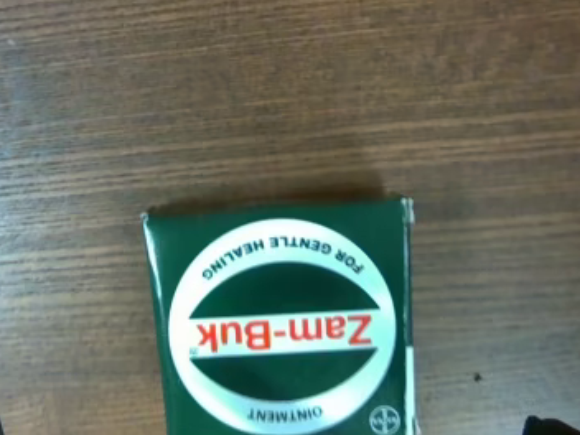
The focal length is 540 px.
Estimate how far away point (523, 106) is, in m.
0.147
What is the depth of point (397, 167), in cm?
15.0
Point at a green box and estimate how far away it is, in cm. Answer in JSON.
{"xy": [279, 279], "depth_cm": 12.9}
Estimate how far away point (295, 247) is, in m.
0.128
